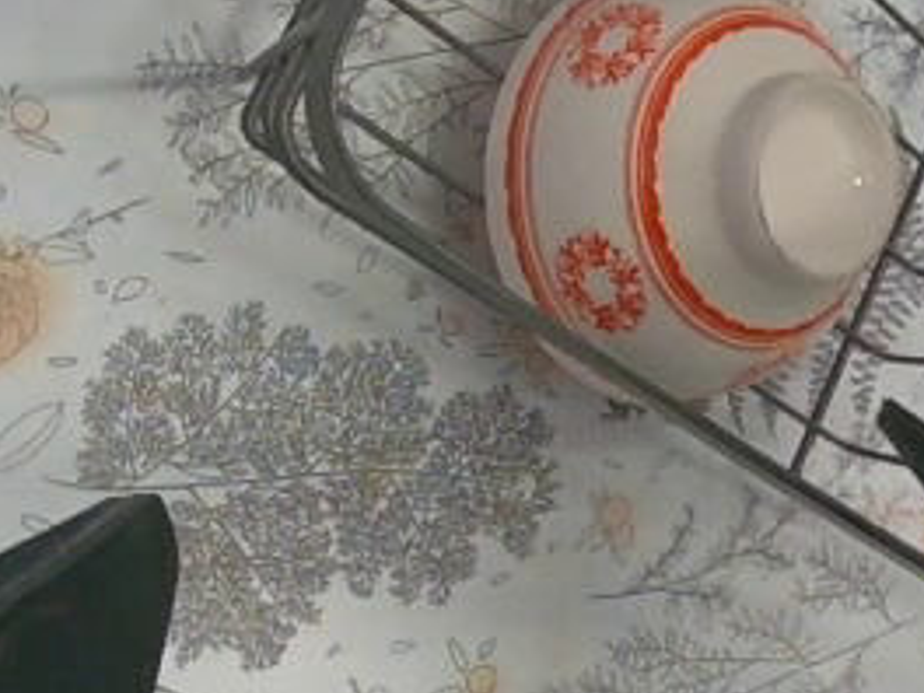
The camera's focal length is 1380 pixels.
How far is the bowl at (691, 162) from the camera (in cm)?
32.6
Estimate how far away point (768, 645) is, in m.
0.437
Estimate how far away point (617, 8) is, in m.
0.322
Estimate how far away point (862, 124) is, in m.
0.320
